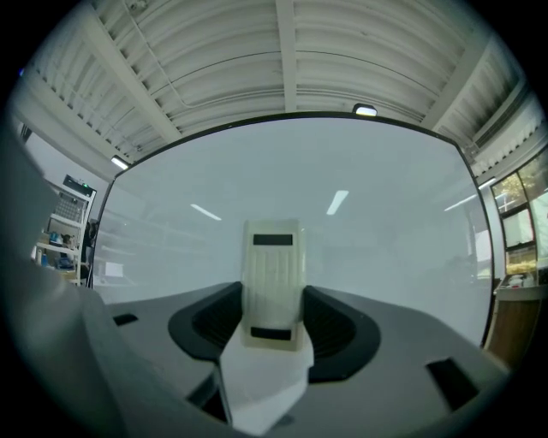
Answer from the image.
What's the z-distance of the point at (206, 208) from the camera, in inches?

7.1

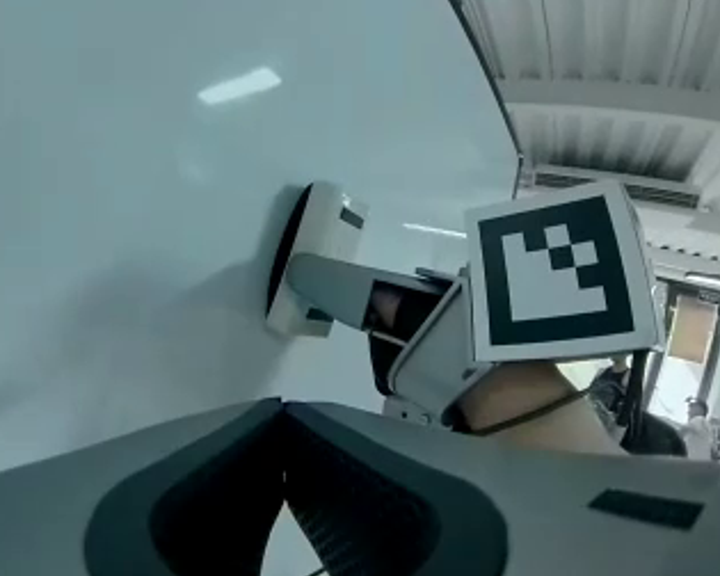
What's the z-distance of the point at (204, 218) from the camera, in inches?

8.2

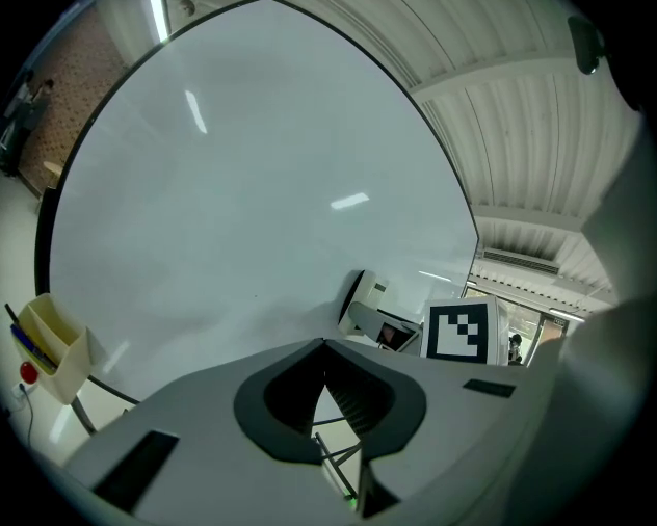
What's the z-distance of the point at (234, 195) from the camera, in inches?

6.8

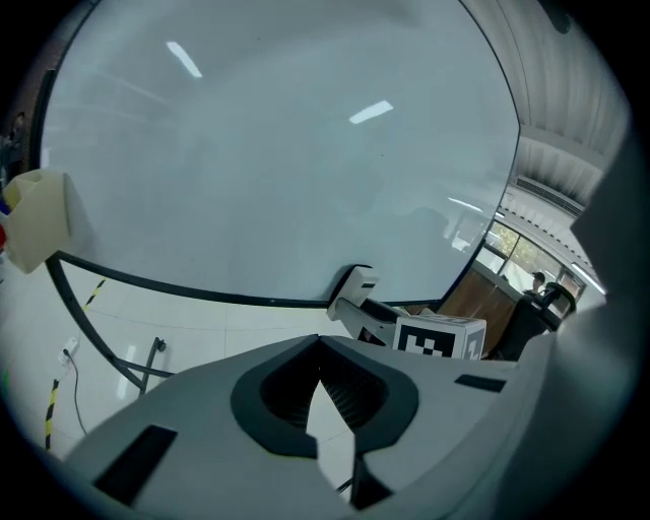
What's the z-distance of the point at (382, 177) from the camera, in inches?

8.0

